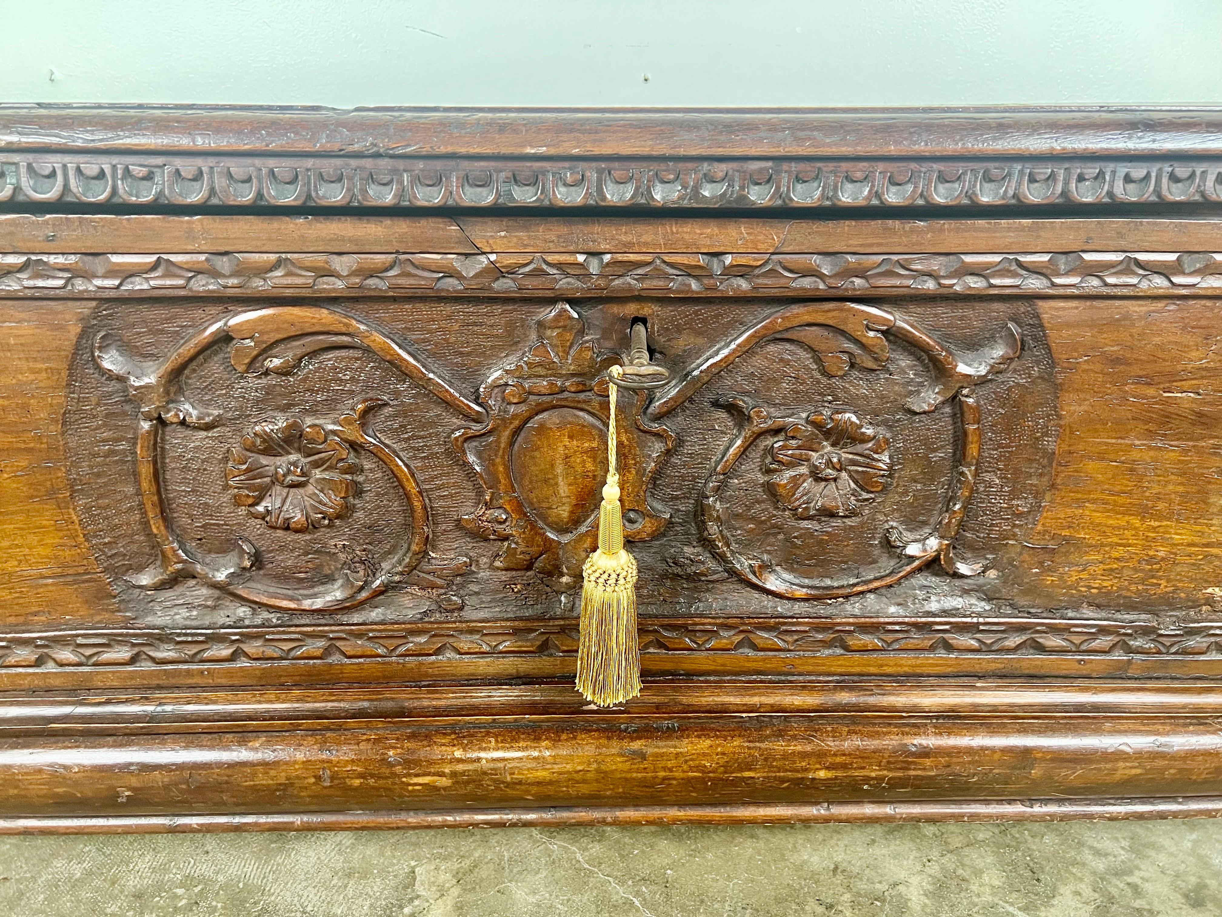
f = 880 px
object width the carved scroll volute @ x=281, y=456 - 28.9 cm
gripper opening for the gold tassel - 3.7 cm
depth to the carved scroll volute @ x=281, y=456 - 60.8 cm
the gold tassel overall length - 23.1 cm
